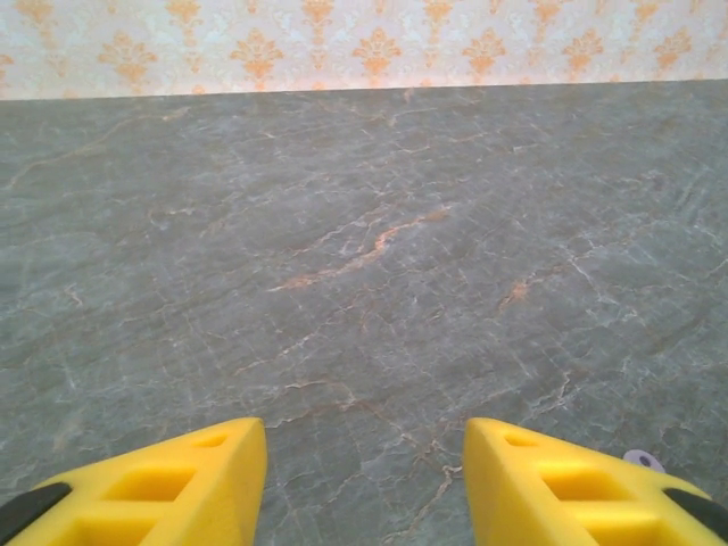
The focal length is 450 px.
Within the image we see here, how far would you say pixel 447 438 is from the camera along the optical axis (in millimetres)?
256

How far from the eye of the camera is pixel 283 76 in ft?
1.774

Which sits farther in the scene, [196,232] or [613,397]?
[196,232]

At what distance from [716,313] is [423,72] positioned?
417 millimetres

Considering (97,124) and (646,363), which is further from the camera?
(97,124)

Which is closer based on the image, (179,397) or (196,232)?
(179,397)

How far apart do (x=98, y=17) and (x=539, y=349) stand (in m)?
0.528

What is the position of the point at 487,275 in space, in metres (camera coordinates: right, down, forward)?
(0.100, 0.001, 0.346)

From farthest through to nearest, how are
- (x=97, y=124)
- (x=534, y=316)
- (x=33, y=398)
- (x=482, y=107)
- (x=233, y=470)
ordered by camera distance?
(x=482, y=107)
(x=97, y=124)
(x=534, y=316)
(x=33, y=398)
(x=233, y=470)

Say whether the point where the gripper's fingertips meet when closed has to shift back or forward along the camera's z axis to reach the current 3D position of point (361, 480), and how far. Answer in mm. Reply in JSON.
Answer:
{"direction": "forward", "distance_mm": 143}

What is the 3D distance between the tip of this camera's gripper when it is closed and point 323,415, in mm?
175

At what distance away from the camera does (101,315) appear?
298 mm

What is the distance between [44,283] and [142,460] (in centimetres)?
30.6

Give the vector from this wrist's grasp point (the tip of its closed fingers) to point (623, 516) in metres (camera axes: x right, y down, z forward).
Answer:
(0.034, -0.003, -0.035)

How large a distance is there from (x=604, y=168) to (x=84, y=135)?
0.533 meters

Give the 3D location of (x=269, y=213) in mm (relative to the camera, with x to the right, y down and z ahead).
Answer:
(-76, -52, 381)

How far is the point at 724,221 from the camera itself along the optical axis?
0.414m

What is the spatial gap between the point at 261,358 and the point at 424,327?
11.2cm

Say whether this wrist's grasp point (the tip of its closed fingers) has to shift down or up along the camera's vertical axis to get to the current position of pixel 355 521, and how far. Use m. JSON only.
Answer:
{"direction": "down", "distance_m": 0.089}

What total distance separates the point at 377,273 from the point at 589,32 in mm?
490

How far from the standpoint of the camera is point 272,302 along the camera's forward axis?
31.6cm

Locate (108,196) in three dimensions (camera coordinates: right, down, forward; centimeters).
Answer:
(-21.6, -6.7, 38.3)

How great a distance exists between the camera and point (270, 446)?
0.246 metres

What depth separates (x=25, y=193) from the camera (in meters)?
0.379

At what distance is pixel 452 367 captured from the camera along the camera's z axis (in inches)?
11.32

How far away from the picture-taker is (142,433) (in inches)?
9.68

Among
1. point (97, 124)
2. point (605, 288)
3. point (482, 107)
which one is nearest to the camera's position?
point (605, 288)
